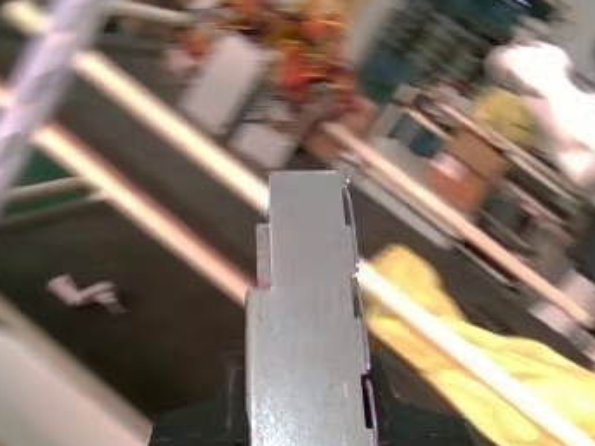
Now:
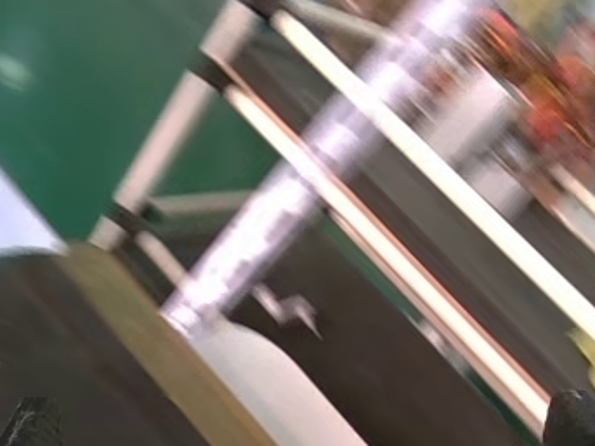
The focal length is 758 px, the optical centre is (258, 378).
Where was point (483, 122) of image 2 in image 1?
[238, 84]
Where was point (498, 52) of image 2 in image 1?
[245, 18]
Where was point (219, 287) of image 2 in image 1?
out of view
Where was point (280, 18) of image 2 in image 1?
out of view
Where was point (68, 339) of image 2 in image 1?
out of view
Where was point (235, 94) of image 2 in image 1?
out of view
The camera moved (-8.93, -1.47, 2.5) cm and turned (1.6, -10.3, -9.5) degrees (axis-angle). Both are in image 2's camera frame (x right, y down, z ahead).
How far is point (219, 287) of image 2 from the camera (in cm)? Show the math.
In image 1: out of view, so can't triangulate
Estimated depth ≈ 54.0 cm
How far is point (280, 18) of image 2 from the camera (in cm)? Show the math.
In image 1: out of view, so can't triangulate
Estimated depth ≈ 99.7 cm
